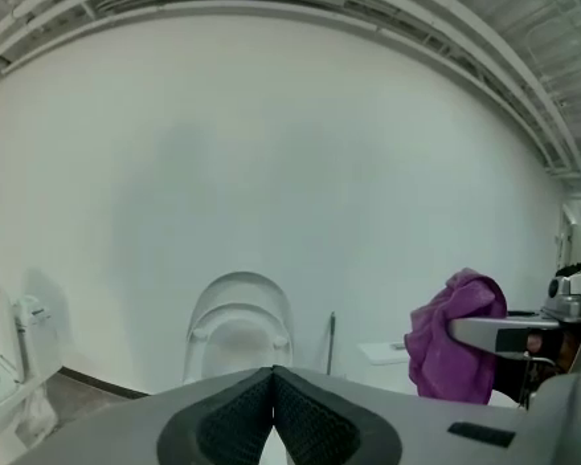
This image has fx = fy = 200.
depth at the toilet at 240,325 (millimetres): 625
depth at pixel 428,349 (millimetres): 158
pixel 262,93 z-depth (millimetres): 978
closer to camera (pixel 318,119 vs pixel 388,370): pixel 388,370
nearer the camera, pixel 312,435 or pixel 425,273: pixel 312,435
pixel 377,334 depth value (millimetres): 1039
